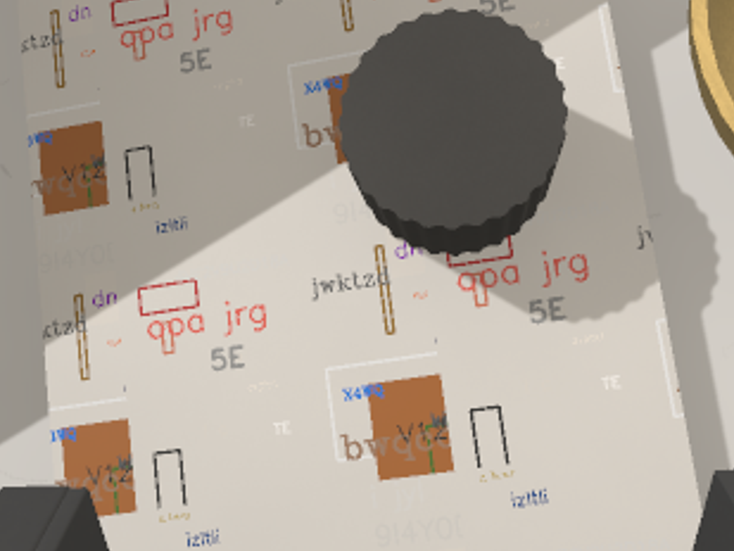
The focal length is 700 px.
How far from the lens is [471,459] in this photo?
15.6cm

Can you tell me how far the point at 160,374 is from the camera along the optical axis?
171mm

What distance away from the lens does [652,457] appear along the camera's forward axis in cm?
15.0

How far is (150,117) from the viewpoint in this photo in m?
0.184

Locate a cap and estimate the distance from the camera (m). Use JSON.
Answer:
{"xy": [454, 129], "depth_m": 0.146}

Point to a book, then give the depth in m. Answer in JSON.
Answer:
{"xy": [262, 298], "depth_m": 0.170}

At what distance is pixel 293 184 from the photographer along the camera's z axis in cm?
17.5
